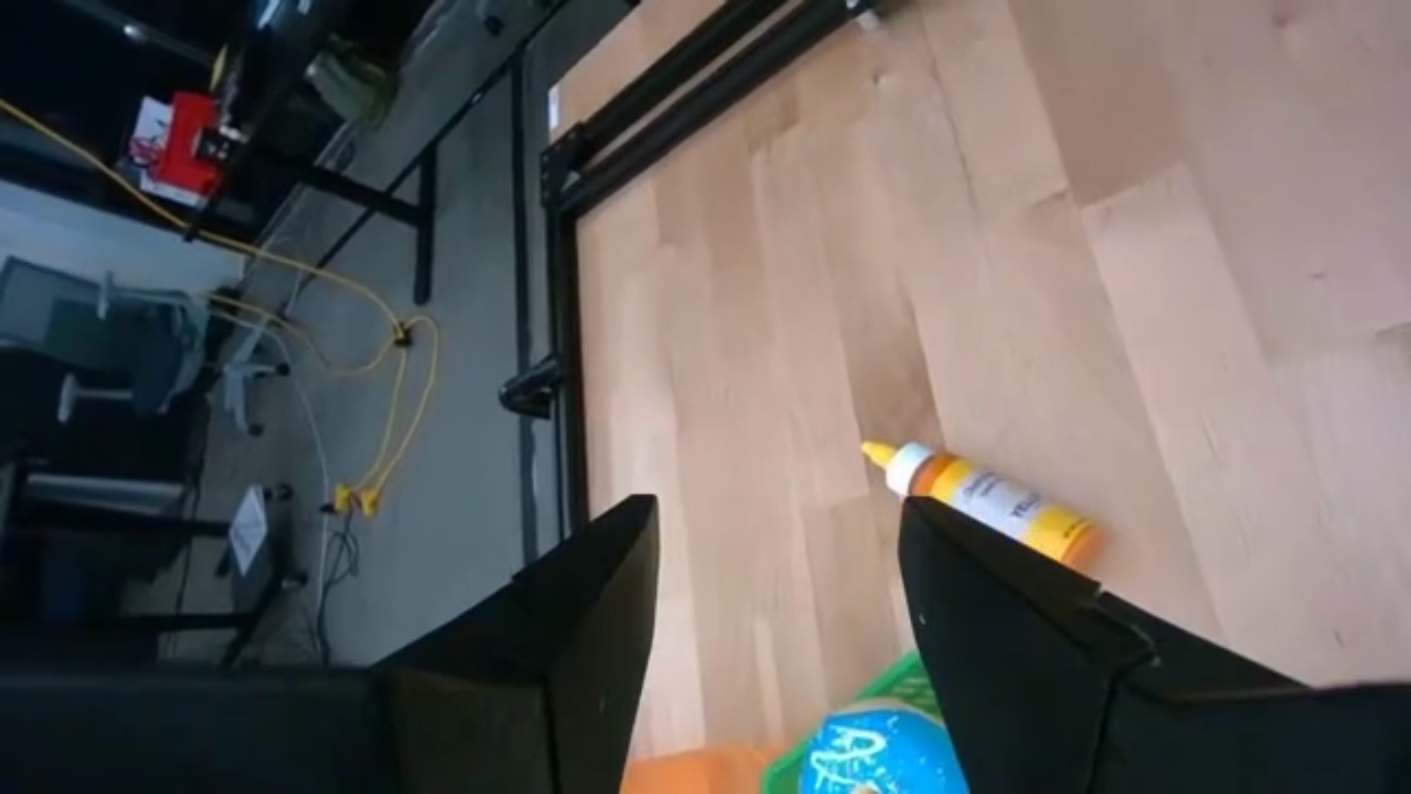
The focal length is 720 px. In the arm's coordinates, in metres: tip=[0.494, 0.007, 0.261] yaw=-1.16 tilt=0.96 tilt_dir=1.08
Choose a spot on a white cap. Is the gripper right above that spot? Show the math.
White cap: pixel (913, 453)
Where the gripper would land: (1164, 613)
Gap right in the picture ≈ -0.088 m
Gap up in the picture ≈ 0.079 m
Picture right, in the arm's axes = (cos(yaw), sin(yaw)) = (cos(-1.16), sin(-1.16)) = (0.399, -0.917)
Picture up, in the arm's axes = (-sin(yaw), cos(yaw)) = (0.917, 0.399)
Move = gap right · picture right + gap up · picture up = -0.088 · (0.399, -0.917) + 0.079 · (0.917, 0.399) = (0.037, 0.112) m
Goal = tip + move = (0.494, 0.007) + (0.037, 0.112) = (0.531, 0.119) m
Length of the move = √(0.037² + 0.112²) = 0.118 m
Lined up (within 0.02 m)? 0.118 ≥ 0.02, so no
